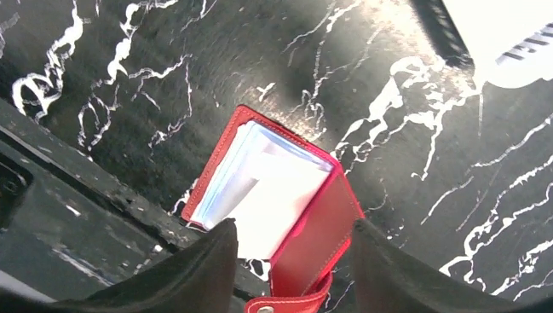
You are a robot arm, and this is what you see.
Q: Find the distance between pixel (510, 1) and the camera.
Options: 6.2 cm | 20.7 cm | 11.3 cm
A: 20.7 cm
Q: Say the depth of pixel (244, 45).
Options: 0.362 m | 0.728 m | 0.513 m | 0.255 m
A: 0.255 m
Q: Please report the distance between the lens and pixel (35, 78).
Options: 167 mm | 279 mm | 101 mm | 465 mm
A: 279 mm
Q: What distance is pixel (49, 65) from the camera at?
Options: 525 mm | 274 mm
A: 274 mm
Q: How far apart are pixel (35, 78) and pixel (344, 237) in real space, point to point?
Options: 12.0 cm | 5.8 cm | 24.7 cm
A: 24.7 cm
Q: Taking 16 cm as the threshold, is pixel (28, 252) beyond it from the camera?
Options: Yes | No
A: Yes
